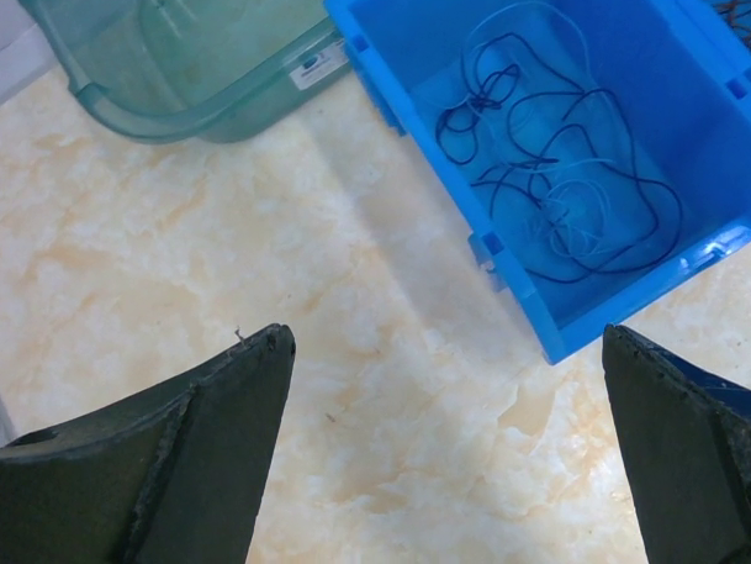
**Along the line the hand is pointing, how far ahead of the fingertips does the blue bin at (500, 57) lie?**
29.1 cm

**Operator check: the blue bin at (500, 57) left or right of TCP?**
right

